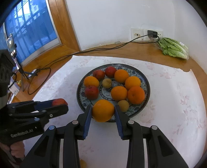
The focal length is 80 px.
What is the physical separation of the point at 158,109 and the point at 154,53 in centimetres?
30.5

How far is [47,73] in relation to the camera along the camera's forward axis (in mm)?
359

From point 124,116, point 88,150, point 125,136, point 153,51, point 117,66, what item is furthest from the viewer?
point 153,51

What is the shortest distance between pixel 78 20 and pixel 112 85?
416mm

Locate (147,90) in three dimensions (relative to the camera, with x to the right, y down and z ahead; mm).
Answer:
(97, 8, 158)

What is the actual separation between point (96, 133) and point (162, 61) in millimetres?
351

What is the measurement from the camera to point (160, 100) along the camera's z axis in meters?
0.151

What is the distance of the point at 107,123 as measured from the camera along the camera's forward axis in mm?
146

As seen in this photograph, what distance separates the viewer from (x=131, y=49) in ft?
1.163

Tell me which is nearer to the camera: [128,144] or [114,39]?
[128,144]

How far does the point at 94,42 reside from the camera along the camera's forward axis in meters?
0.433

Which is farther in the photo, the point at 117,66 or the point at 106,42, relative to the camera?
the point at 106,42

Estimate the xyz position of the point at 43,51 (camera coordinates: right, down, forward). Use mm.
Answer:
(-502, -298, 469)

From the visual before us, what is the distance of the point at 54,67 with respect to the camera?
1.266 ft

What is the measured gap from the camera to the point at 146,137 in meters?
0.063

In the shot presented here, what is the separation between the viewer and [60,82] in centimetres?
26.1

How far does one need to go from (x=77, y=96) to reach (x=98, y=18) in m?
0.427
